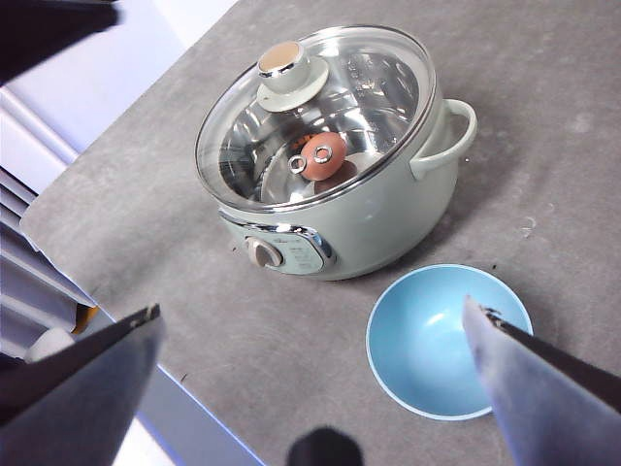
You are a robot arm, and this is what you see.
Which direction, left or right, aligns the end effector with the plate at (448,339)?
Right.
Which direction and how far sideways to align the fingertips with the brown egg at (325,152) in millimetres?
Right 8 mm.
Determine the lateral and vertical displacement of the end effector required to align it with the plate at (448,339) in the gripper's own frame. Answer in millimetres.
Right 110 mm, then down 144 mm.
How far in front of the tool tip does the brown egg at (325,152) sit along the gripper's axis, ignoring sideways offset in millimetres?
Approx. 326 mm.
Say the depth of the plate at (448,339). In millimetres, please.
Approx. 366 mm.
